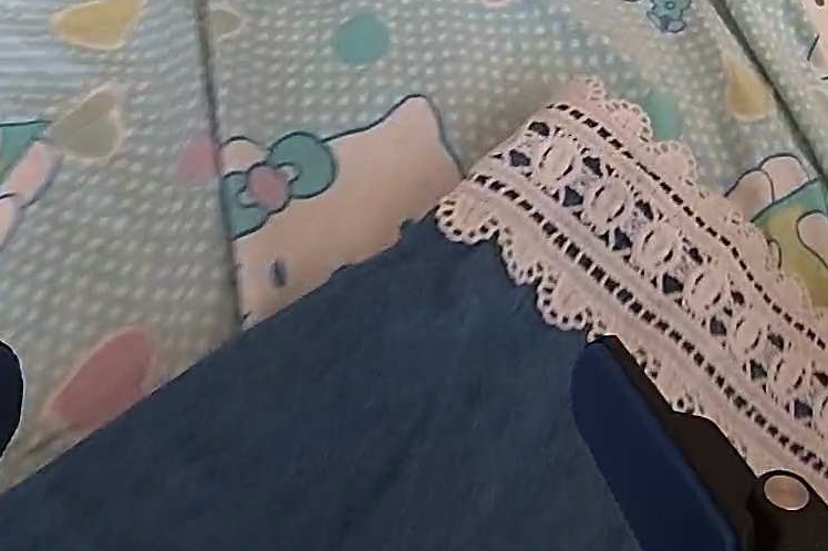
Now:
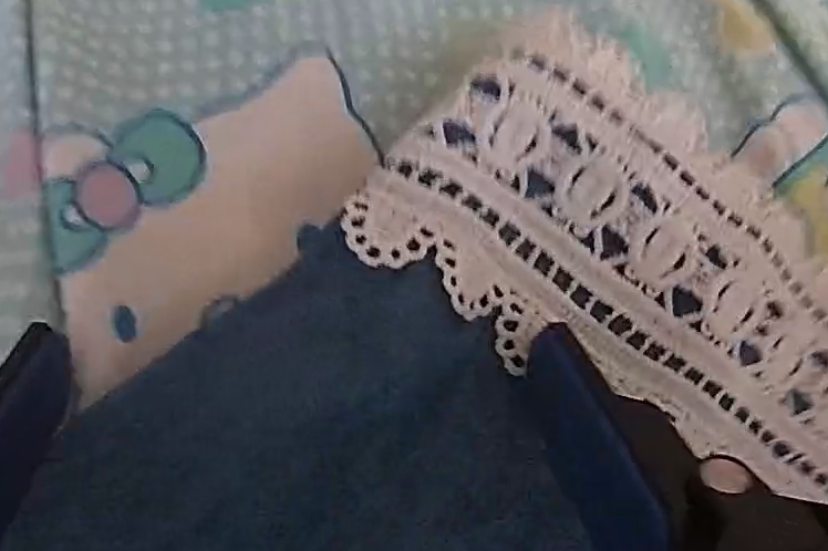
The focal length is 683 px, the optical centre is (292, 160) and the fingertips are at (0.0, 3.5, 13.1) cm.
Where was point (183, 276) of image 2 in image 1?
[320, 245]
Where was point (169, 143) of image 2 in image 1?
[310, 154]
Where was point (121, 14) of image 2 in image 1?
[274, 57]
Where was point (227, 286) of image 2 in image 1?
[351, 253]
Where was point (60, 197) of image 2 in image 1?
[235, 185]
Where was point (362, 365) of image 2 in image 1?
[445, 306]
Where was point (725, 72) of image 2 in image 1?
[726, 130]
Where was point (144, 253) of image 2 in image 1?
[293, 228]
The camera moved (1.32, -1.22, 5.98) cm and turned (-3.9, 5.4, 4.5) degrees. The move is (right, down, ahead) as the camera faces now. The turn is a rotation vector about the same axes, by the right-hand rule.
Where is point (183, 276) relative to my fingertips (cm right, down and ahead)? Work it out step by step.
In image 1: (320, 245)
Lens distortion: small
Without the rotation = (320, 245) rotated by (3.9, -5.4, -4.5) degrees = (260, 198)
Disparity in y = 198 - 276 = -78 px
Pixels from centre = 198 - 160 = 38 px
Depth = (focal length × move down - pixels from centre × move ahead) / disparity = (683 × (-1.22) - 38 × 5.98) / (-78) = (-833.26 - 227.24) / (-78) = -1060.5 / (-78) = 13.6 cm
Right of the camera = (x - centre x) × depth / focal length = (183 - 292) × 13.6 / 683 = -2.2 cm
Down from the camera = (y - centre y) × depth / focal length = (276 - 160) × 13.6 / 683 = 2.3 cm
Offset = (right, down, depth) - fingertips = (-2.2, 2.3, 13.6) - (0.0, 3.5, 13.1) = (-2.2, -1.2, 0.5) cm
If I closed now, would that point be between the fingertips? maybe
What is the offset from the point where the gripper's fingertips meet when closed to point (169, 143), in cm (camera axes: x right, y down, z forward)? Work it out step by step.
In image 1: (310, 154)
Lens distortion: small
Without the rotation = (310, 154) rotated by (3.9, -5.4, -4.5) degrees = (243, 108)
Disparity in x = 243 - 169 = 74 px
Pixels from centre = 243 - 292 = -49 px
Depth = (focal length × move right - pixels from centre × move ahead) / disparity = (683 × 1.32 - (-49) × 5.98) / 74 = (901.56 - (-293.02)) / 74 = 1194.58 / 74 = 16.1 cm
Right of the camera = (x - centre x) × depth / focal length = (169 - 292) × 16.1 / 683 = -2.9 cm
Down from the camera = (y - centre y) × depth / focal length = (143 - 160) × 16.1 / 683 = -0.4 cm
Offset = (right, down, depth) - fingertips = (-2.9, -0.4, 16.1) - (0.0, 3.5, 13.1) = (-2.9, -3.9, 3.0) cm
If I closed now, would that point be between the fingertips? no
